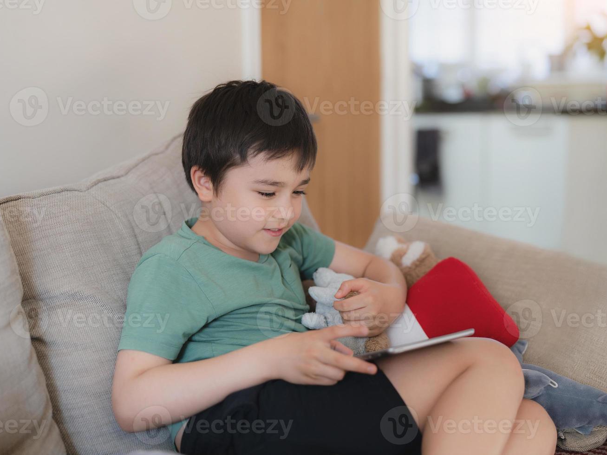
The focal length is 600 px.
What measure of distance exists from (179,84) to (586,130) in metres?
2.27

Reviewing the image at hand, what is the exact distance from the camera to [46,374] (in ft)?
2.88

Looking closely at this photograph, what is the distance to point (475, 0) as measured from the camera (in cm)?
456

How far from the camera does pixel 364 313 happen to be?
3.37 feet

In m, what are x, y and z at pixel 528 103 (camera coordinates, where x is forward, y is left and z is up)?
(3.76, -1.42, 0.78)

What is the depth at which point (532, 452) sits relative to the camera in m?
0.87

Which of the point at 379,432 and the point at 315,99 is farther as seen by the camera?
the point at 315,99

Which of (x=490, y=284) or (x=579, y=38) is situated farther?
(x=579, y=38)

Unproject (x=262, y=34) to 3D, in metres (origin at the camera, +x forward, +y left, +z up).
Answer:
(2.29, 0.15, 0.73)

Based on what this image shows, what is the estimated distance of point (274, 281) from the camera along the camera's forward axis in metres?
1.06

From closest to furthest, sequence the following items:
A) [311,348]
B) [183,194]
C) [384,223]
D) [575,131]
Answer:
[311,348] < [183,194] < [384,223] < [575,131]

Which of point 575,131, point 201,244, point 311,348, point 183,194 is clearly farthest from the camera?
point 575,131

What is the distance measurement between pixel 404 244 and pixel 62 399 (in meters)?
0.75

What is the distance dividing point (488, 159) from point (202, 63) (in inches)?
97.0

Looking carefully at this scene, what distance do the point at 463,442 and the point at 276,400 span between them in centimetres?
26

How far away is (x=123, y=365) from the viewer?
850mm

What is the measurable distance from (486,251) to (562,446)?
459 mm

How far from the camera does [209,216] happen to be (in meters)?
1.06

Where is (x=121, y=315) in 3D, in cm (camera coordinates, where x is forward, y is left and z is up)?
(94, 28, -14)

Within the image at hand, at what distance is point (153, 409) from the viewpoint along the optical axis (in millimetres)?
829

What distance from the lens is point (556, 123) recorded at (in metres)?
3.31

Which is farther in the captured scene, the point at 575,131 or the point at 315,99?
the point at 575,131

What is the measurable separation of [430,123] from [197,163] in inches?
136
